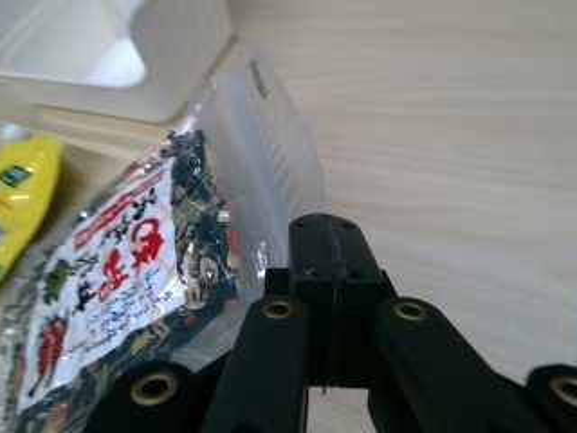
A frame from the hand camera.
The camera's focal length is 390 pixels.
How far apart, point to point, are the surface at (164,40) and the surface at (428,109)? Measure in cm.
19.6
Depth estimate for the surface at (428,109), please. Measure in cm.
26.2
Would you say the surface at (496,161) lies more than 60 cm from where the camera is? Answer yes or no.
No
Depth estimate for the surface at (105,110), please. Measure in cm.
33.7
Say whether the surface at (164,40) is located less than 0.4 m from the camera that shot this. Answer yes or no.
Yes
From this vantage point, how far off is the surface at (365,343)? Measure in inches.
3.0
